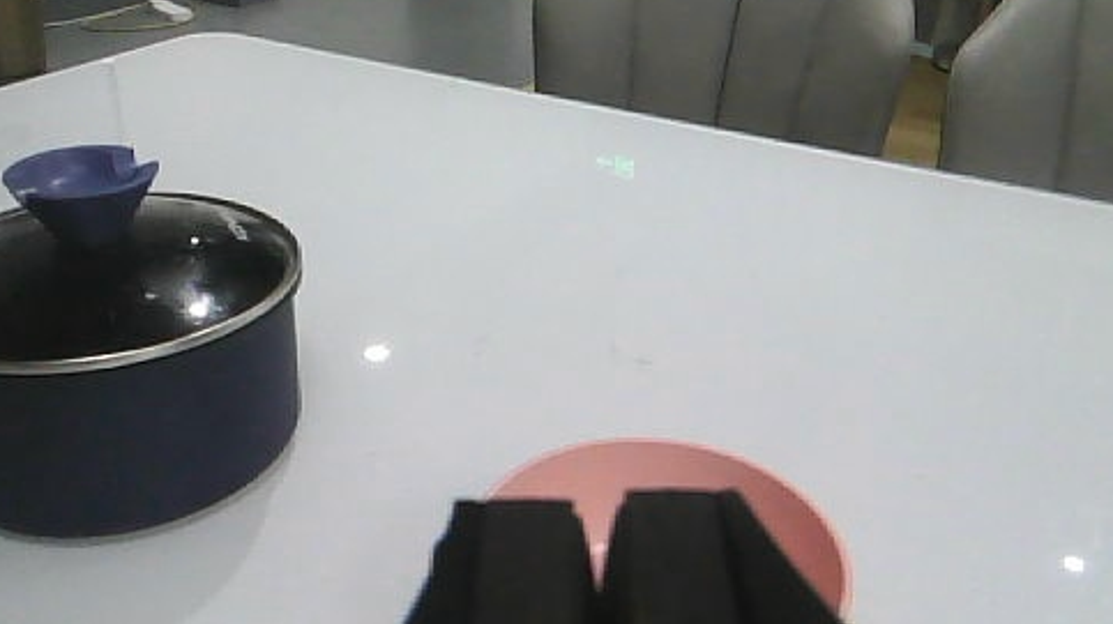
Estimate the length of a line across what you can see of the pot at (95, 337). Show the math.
Real span ≈ 17.8 cm
Edges: (7, 529), (160, 194)
Span in the image = √((160 − 7)² + (529 − 194)²) = 368 px
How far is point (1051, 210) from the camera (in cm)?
84.7
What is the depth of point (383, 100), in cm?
102.2
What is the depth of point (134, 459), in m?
0.460
